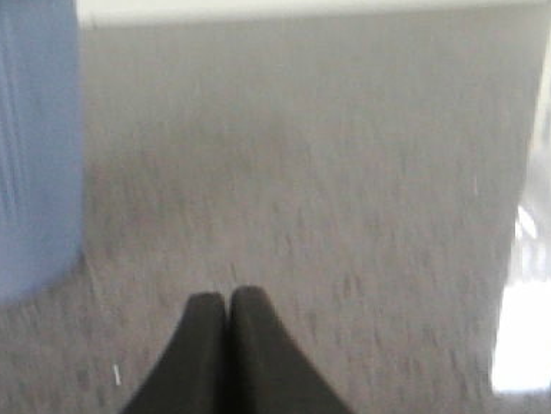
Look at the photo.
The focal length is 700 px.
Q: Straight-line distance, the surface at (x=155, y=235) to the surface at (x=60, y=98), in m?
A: 0.081 meters.
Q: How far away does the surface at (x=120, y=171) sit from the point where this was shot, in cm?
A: 33.1 centimeters.
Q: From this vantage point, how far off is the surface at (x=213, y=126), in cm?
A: 37.6 centimeters.
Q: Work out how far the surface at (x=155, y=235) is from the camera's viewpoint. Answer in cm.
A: 28.4 centimeters.
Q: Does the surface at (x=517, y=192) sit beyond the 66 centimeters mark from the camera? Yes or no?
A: No.
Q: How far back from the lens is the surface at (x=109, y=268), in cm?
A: 26.4 centimeters.
